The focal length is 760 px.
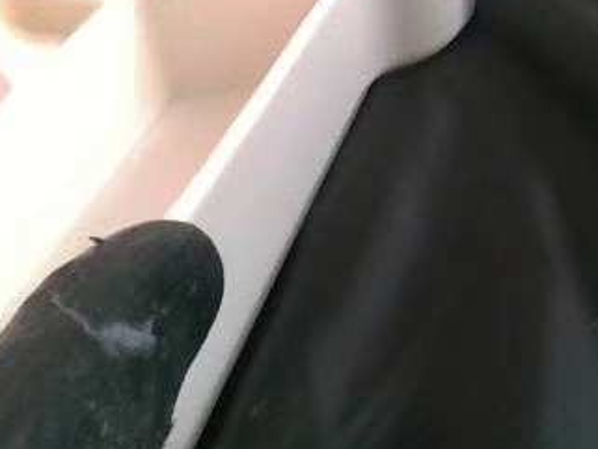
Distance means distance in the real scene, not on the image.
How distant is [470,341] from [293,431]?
1.37 inches

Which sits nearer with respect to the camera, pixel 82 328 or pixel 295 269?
pixel 82 328

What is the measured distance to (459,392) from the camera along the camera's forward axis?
12.7 centimetres

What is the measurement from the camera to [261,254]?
0.481 ft

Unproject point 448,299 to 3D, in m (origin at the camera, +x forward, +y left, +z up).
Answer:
(0.143, -0.029, -0.014)

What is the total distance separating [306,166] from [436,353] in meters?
0.052

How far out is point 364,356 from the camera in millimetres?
136

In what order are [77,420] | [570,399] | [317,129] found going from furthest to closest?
1. [317,129]
2. [570,399]
3. [77,420]

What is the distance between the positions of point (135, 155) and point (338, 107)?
5.4 centimetres

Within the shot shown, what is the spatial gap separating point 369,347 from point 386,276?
0.018m

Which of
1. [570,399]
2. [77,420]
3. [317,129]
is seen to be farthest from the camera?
[317,129]

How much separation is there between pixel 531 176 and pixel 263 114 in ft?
0.213

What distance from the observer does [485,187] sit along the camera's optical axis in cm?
16.7

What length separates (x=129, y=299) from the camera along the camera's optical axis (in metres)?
0.079

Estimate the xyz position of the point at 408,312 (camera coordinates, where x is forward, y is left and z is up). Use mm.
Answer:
(142, -21, -16)

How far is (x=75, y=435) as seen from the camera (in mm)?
67

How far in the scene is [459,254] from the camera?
0.152m

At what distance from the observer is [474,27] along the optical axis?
0.220 m

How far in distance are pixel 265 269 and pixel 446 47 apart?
0.102 meters

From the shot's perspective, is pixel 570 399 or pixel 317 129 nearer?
pixel 570 399

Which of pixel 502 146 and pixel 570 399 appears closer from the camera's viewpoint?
pixel 570 399

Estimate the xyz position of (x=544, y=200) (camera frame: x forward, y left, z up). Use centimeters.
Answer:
(16.0, -5.4, 0.5)

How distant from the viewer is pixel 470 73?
202 millimetres
